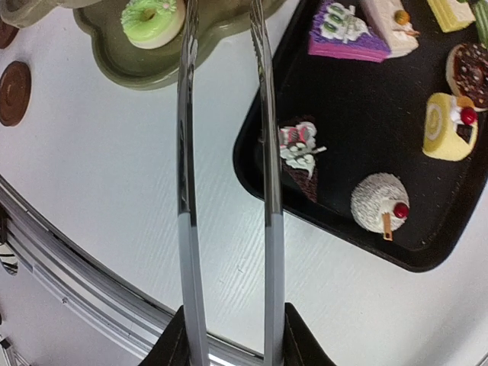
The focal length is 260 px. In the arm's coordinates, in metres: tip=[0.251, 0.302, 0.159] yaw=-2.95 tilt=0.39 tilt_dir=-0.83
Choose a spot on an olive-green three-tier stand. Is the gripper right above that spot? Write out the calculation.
Olive-green three-tier stand: pixel (115, 69)
Spot straight below the gripper: (272, 216)
Gap right in the image ≈ -0.167 m
Gap up in the image ≈ 0.161 m
Image right, in the arm's axes = (cos(yaw), sin(yaw)) = (cos(-2.95), sin(-2.95)) = (-0.982, -0.190)
Image up, in the arm's axes = (-sin(yaw), cos(yaw)) = (0.190, -0.982)
Move = gap right × image right + gap up × image up = -0.167 × (-0.982, -0.190) + 0.161 × (0.190, -0.982) = (0.195, -0.126) m
Goal = tip + move = (0.251, 0.302) + (0.195, -0.126) = (0.446, 0.176) m
Length of the move = √(0.195² + (-0.126)²) = 0.232 m
Lined up (within 0.02 m)? 0.232 ≥ 0.02, so no
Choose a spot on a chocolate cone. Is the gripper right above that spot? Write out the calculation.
Chocolate cone: pixel (301, 156)
Spot straight below the gripper: (272, 216)
Gap right in the image ≈ 0.026 m
Gap up in the image ≈ 0.058 m
Image right, in the arm's axes = (cos(yaw), sin(yaw)) = (cos(-2.95), sin(-2.95)) = (-0.982, -0.190)
Image up, in the arm's axes = (-sin(yaw), cos(yaw)) = (0.190, -0.982)
Move = gap right × image right + gap up × image up = 0.026 × (-0.982, -0.190) + 0.058 × (0.190, -0.982) = (-0.015, -0.062) m
Goal = tip + move = (0.251, 0.302) + (-0.015, -0.062) = (0.236, 0.240) m
Length of the move = √((-0.015)² + (-0.062)²) = 0.064 m
Lined up (within 0.02 m)? 0.064 ≥ 0.02, so no
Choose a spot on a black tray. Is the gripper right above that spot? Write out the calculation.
Black tray: pixel (358, 114)
Spot straight below the gripper: (272, 216)
Gap right in the image ≈ 0.081 m
Gap up in the image ≈ 0.096 m
Image right, in the arm's axes = (cos(yaw), sin(yaw)) = (cos(-2.95), sin(-2.95)) = (-0.982, -0.190)
Image up, in the arm's axes = (-sin(yaw), cos(yaw)) = (0.190, -0.982)
Move = gap right × image right + gap up × image up = 0.081 × (-0.982, -0.190) + 0.096 × (0.190, -0.982) = (-0.061, -0.110) m
Goal = tip + move = (0.251, 0.302) + (-0.061, -0.110) = (0.190, 0.192) m
Length of the move = √((-0.061)² + (-0.110)²) = 0.126 m
Lined up (within 0.02 m)? 0.126 ≥ 0.02, so no
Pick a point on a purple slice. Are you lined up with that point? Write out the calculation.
Purple slice: pixel (347, 31)
Spot straight below the gripper: (272, 216)
Gap right in the image ≈ 0.068 m
Gap up in the image ≈ 0.162 m
Image right, in the arm's axes = (cos(yaw), sin(yaw)) = (cos(-2.95), sin(-2.95)) = (-0.982, -0.190)
Image up, in the arm's axes = (-sin(yaw), cos(yaw)) = (0.190, -0.982)
Move = gap right × image right + gap up × image up = 0.068 × (-0.982, -0.190) + 0.162 × (0.190, -0.982) = (-0.036, -0.172) m
Goal = tip + move = (0.251, 0.302) + (-0.036, -0.172) = (0.215, 0.130) m
Length of the move = √((-0.036)² + (-0.172)²) = 0.176 m
Lined up (within 0.02 m)? 0.176 ≥ 0.02, so no
